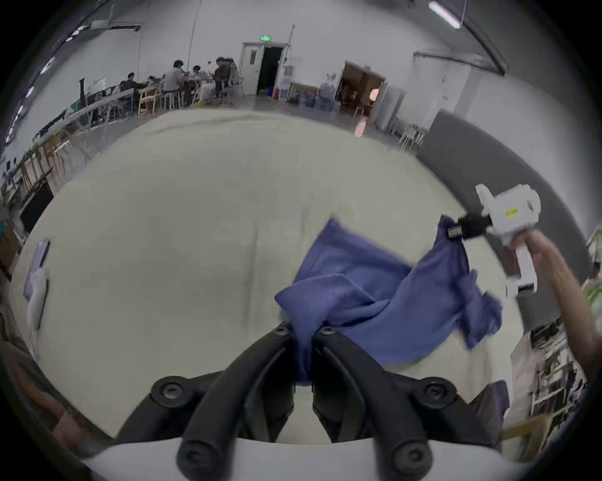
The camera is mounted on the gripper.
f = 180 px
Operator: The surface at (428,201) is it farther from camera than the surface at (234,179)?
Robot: Yes
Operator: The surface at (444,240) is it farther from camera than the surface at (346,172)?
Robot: No
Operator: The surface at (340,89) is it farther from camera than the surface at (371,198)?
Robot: Yes
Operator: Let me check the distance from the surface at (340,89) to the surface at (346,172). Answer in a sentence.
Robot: The straight-line distance between the surface at (340,89) and the surface at (346,172) is 7473 millimetres.
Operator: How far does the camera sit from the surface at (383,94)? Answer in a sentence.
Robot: From the look of it, the surface at (383,94) is 4614 millimetres from the camera.
